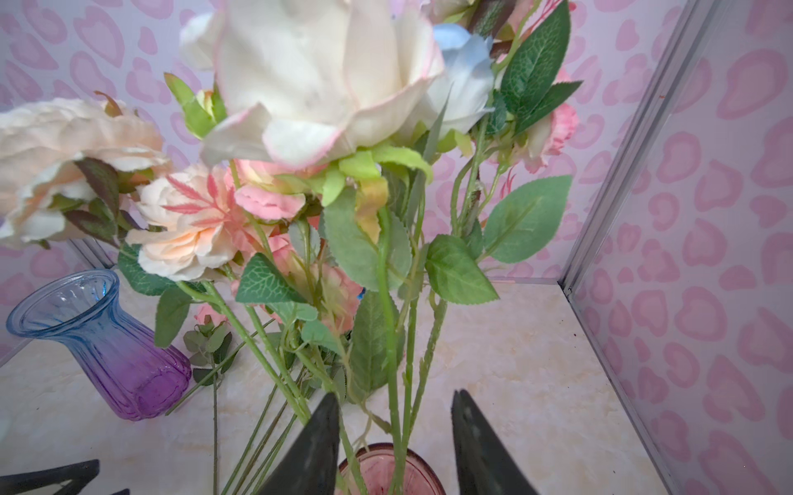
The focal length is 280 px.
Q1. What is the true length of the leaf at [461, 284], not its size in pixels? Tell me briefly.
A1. Probably 41 mm.

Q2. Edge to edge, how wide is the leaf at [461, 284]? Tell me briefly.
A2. Looks like 28 mm.

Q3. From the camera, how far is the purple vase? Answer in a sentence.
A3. The camera is 401 mm from the purple vase.

